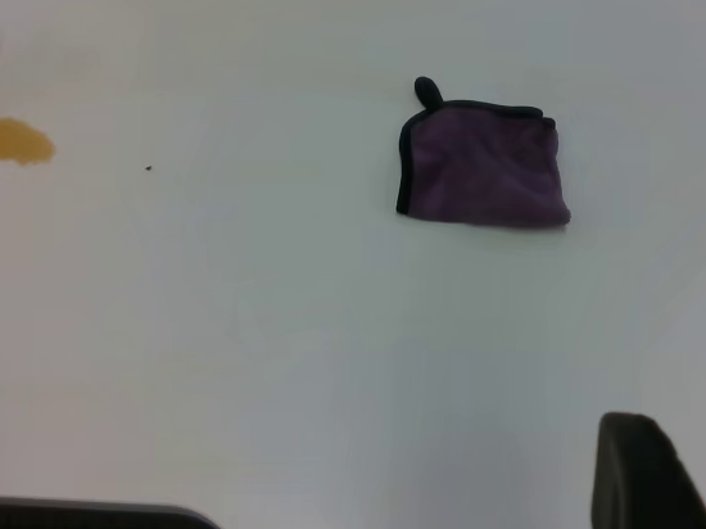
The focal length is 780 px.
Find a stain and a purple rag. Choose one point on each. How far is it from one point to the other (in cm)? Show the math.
Stain: pixel (19, 144), depth ≈ 59.1 cm
Purple rag: pixel (478, 161), depth ≈ 58.6 cm
Offset in the image plane ≈ 34.4 cm
Depth offset = 59.1 − 58.6 = 0.5 cm
Distance = √(offset in the image plane² + depth offset²) = √(34.4² + 0.5²) = 34.4 cm
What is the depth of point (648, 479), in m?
0.10
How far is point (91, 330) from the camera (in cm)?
51.3
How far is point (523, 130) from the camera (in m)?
0.61
